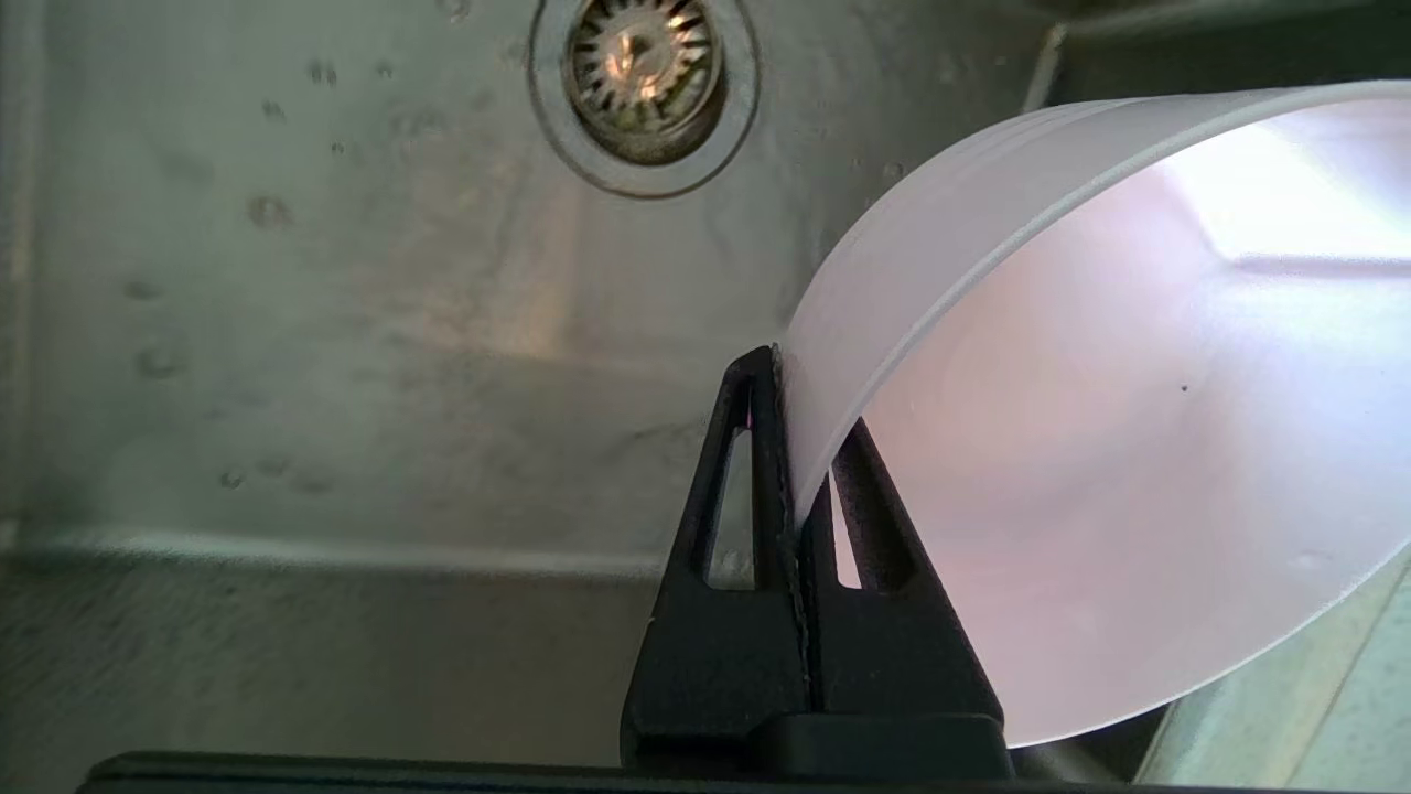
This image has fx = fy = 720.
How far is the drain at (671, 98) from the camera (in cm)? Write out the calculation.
Real span ≈ 11.4 cm
Edges: (534, 98), (755, 98)
Apparent span = 755 - 534 = 221 px
Distance from the camera = focal length × real span / apparent span = 720 × 11.4 / 221 = 37.1 cm
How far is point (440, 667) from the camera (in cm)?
31.5
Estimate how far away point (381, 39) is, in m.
0.31
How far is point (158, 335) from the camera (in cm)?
30.4
